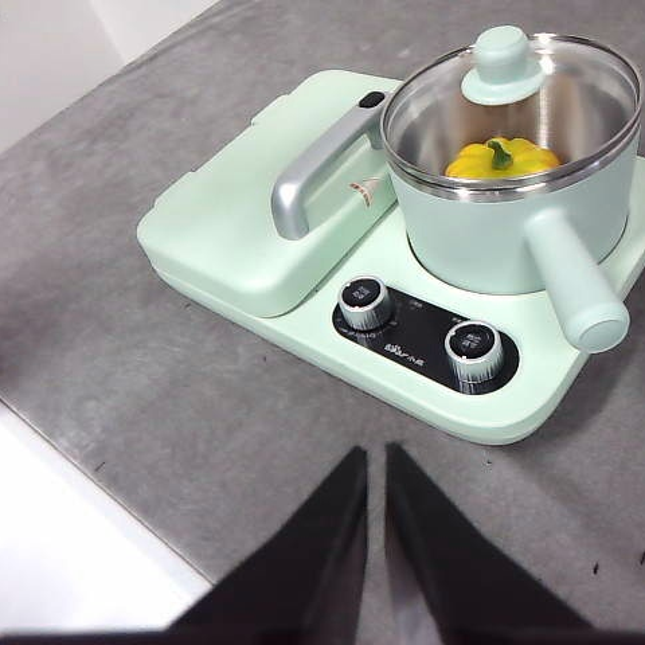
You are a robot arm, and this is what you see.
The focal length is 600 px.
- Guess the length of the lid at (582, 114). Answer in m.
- 0.153 m
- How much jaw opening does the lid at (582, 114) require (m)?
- 0.098 m
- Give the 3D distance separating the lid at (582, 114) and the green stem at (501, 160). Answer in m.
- 0.059 m
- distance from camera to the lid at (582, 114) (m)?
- 0.394 m
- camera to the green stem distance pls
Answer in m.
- 0.395 m
